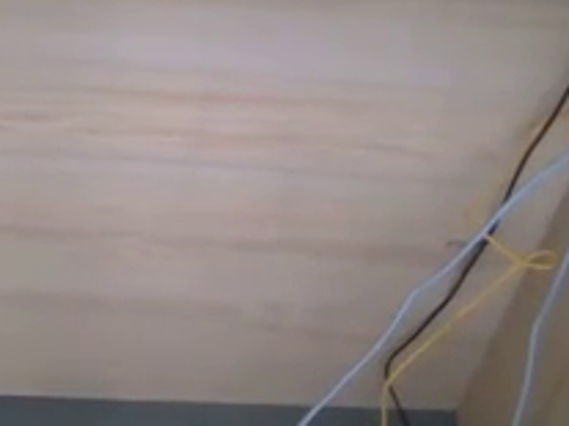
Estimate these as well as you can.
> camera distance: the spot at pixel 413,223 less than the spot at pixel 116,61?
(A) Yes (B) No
B
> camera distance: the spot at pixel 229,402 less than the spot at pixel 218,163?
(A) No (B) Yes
A
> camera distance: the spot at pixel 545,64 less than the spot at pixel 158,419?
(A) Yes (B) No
A
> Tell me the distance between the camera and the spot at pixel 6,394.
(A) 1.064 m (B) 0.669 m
A
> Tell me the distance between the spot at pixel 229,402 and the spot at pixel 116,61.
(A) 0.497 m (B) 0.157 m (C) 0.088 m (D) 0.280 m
A
